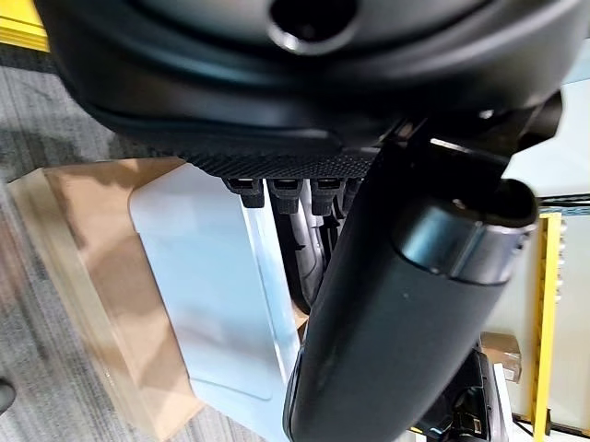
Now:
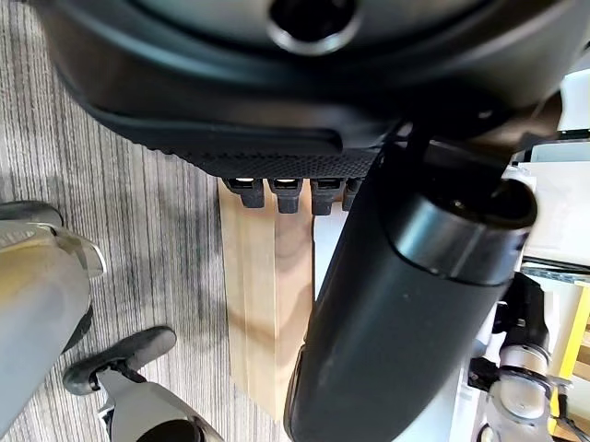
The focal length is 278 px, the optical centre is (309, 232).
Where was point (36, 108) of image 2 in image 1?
out of view
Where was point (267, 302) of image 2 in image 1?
[108, 317]
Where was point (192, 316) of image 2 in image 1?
[33, 359]
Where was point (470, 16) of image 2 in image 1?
on the gripper
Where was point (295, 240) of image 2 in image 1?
[125, 236]
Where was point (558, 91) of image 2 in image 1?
on the gripper
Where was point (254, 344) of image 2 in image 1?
[118, 369]
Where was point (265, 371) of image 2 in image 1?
[138, 395]
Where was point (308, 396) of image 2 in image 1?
on the gripper
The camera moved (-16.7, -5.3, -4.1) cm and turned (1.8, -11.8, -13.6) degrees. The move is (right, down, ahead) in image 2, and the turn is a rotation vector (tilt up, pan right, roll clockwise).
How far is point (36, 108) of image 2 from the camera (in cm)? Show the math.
In image 1: out of view, so can't triangulate
Estimated depth: about 41.4 cm
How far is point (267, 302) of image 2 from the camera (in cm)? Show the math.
In image 1: (108, 317)
Lens distortion: small
With the camera's turn undone = (108, 317) rotated by (-1.8, 11.8, 13.6) degrees = (170, 278)
Disparity in x = 170 - 267 = -97 px
Pixels from centre = 170 - 309 = -139 px
Depth = (focal length * move right - pixels from centre * move ahead) / disparity = (278 * (-16.7) - (-139) * (-4.1)) / (-97) = (-4642.6 - 569.9) / (-97) = -5212.5 / (-97) = 53.7 cm
